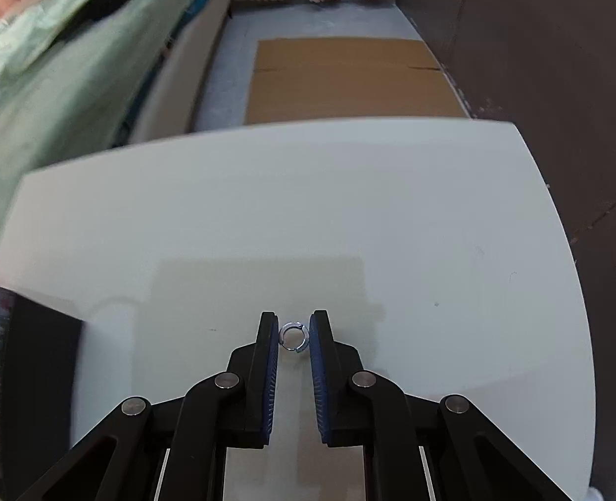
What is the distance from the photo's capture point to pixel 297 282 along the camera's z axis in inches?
5.80

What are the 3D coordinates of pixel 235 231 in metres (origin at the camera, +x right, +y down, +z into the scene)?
(-0.039, -0.010, 0.160)

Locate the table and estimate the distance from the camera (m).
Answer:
[336,225], 0.158 m

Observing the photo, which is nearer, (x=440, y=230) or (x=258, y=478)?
(x=258, y=478)

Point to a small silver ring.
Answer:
(294, 338)

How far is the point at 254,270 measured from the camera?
5.93 inches

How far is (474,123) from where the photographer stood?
0.18 meters

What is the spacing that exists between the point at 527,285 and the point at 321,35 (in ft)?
3.98

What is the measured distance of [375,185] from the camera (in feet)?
0.55

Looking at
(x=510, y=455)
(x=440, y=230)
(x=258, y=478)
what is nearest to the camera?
(x=510, y=455)

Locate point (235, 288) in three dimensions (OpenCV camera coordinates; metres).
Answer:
(-0.036, 0.019, 0.148)

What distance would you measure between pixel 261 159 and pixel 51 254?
0.17 meters

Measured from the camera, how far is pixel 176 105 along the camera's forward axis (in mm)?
594

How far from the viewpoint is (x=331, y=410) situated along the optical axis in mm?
73

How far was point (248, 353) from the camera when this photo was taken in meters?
0.10

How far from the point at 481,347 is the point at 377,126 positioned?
14.4cm

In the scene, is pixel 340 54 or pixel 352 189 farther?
pixel 340 54

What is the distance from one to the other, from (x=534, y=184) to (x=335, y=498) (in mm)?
215

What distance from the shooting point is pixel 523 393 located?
0.11 meters
